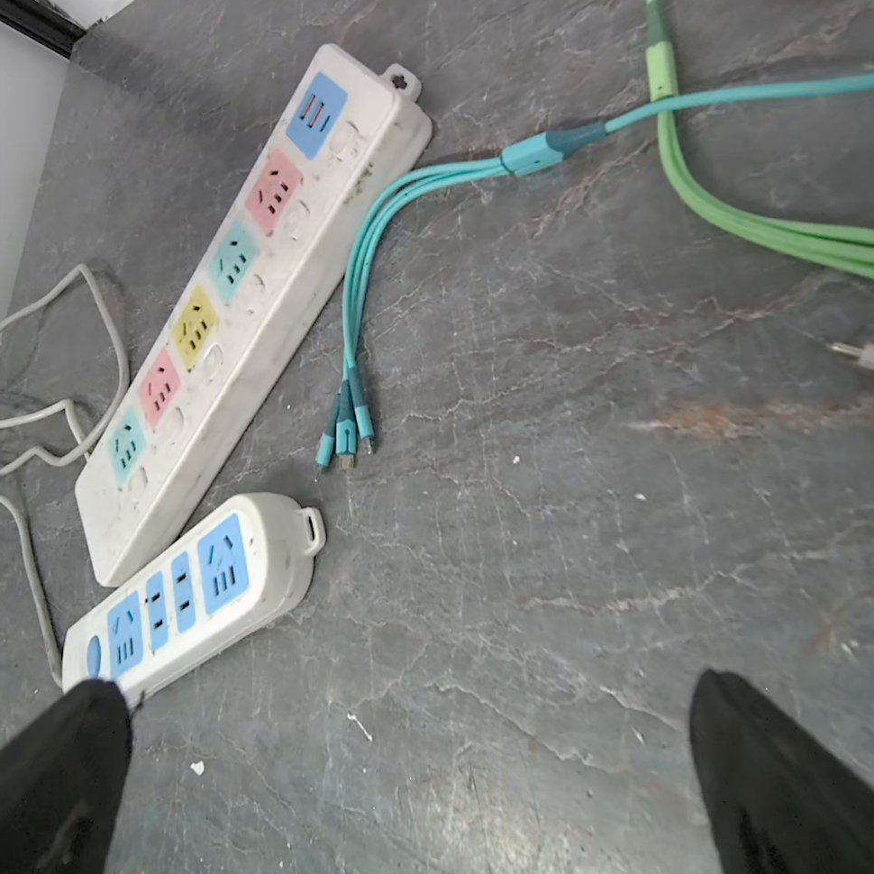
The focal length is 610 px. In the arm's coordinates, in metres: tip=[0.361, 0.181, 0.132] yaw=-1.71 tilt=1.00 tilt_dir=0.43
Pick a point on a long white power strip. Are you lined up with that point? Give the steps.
Long white power strip: at (275, 311)
Where the gripper would land if it went straight down: (654, 638)
Error right in the image ≈ -0.155 m
Error up in the image ≈ 0.133 m
Image right, in the arm's axes = (cos(yaw), sin(yaw)) = (cos(-1.71), sin(-1.71)) = (-0.139, -0.990)
Image up, in the arm's axes = (-sin(yaw), cos(yaw)) = (0.990, -0.139)
Move = error right × image right + error up × image up = -0.155 × (-0.139, -0.990) + 0.133 × (0.990, -0.139) = (0.153, 0.135) m
Target = tip + move = (0.361, 0.181) + (0.153, 0.135) = (0.514, 0.316) m
Length of the move = √(0.153² + 0.135²) = 0.204 m
Lined up (within 0.02 m)? 0.204 ≥ 0.02, so no
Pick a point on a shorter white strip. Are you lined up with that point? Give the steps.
Shorter white strip: at (198, 599)
Where the gripper would land if it went straight down: (654, 638)
Error right in the image ≈ -0.198 m
Error up in the image ≈ 0.009 m
Image right, in the arm's axes = (cos(yaw), sin(yaw)) = (cos(-1.71), sin(-1.71)) = (-0.139, -0.990)
Image up, in the arm's axes = (-sin(yaw), cos(yaw)) = (0.990, -0.139)
Move = error right × image right + error up × image up = -0.198 × (-0.139, -0.990) + 0.009 × (0.990, -0.139) = (0.036, 0.195) m
Target = tip + move = (0.361, 0.181) + (0.036, 0.195) = (0.397, 0.376) m
Length of the move = √(0.036² + 0.195²) = 0.198 m
Lined up (within 0.02 m)? 0.198 ≥ 0.02, so no
